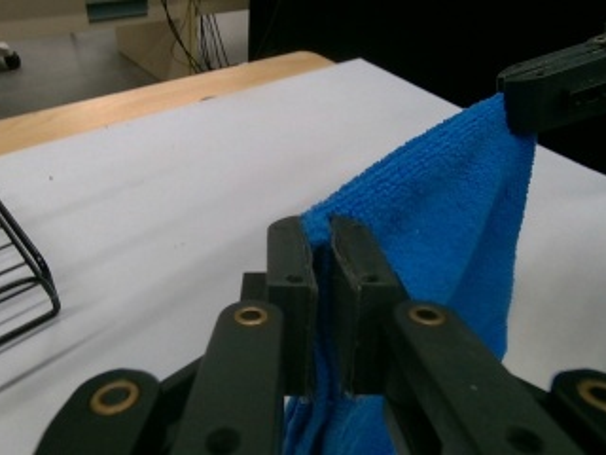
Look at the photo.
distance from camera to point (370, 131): 46.5 centimetres
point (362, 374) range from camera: 7.4 centimetres
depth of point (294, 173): 38.1 centimetres
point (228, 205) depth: 33.3 centimetres
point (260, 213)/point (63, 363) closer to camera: point (63, 363)
